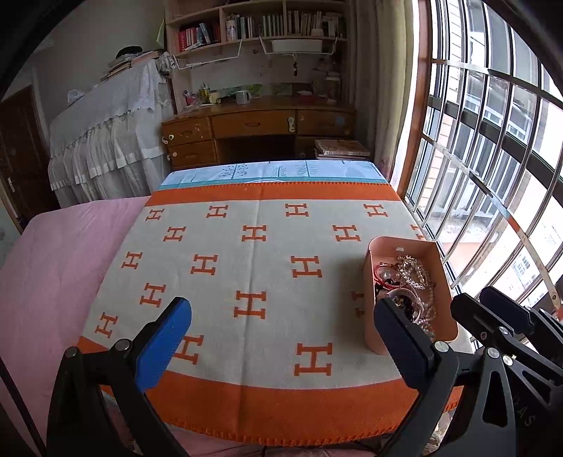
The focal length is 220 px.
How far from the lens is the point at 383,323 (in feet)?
0.316

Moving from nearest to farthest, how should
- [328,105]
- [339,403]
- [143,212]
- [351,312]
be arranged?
[339,403], [351,312], [143,212], [328,105]

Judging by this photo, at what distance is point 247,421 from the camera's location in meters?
0.182

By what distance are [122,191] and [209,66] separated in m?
1.162

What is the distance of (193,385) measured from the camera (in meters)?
0.213

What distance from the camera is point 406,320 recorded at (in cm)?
8.2

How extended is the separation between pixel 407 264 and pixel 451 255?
60.3 cm

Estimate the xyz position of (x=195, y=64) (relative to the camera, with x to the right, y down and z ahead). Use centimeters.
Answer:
(-55.8, -114.6, 100.6)

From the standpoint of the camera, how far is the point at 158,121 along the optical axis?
1139 millimetres

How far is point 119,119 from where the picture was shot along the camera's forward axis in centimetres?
99.7

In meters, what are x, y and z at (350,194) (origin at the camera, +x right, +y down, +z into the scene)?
(0.166, -0.103, 0.487)

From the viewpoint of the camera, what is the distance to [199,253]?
1.239 ft

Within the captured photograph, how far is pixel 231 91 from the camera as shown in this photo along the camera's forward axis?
1378 mm

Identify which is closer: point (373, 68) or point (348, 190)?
point (348, 190)

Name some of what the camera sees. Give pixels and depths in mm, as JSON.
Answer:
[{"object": "cream blanket", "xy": [253, 267], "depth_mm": 350}, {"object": "light blue patterned cloth", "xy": [267, 172], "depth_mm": 584}]

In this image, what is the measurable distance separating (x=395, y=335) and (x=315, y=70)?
1.718m

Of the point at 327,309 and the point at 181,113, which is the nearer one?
the point at 327,309

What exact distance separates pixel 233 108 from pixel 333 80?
2.123 feet
